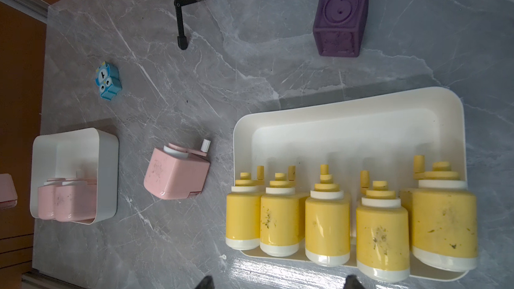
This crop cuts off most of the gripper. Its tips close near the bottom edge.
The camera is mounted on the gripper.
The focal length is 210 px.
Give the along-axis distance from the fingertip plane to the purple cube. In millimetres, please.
231 mm
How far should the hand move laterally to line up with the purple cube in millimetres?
71 mm right
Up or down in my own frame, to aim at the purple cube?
Up
